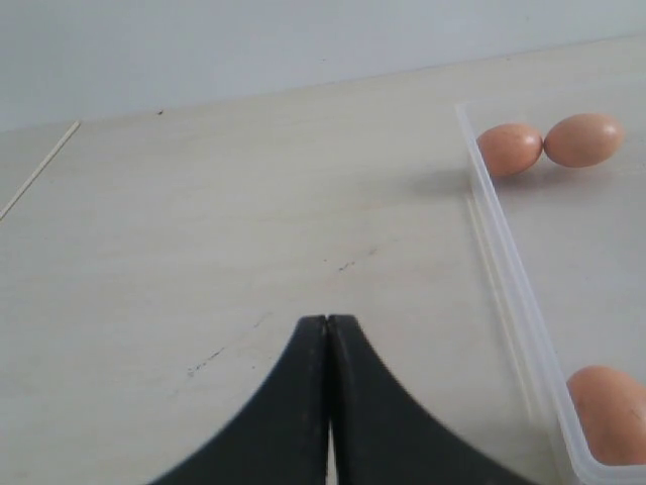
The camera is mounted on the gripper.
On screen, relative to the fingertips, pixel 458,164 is higher.
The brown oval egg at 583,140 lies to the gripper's right.
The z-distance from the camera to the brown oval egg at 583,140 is 38.3 centimeters.
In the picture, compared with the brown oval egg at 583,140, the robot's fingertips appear lower.
